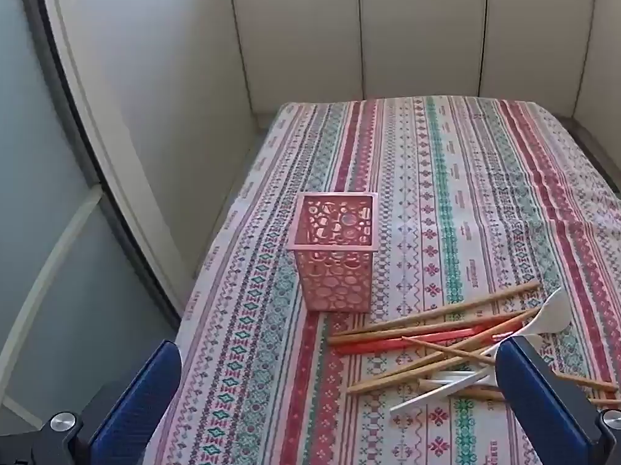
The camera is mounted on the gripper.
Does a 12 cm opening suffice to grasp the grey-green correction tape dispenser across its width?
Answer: Can't see any grey-green correction tape dispenser
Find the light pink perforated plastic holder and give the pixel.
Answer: column 336, row 254
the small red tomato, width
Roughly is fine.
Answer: Small red tomato not found
